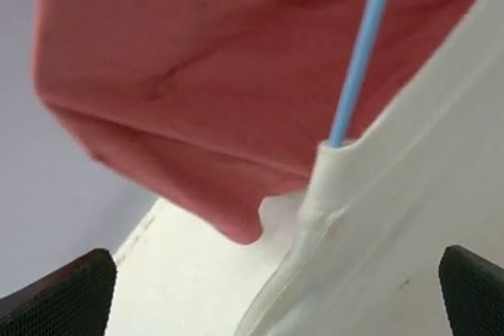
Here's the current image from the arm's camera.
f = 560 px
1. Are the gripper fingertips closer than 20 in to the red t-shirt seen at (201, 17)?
yes
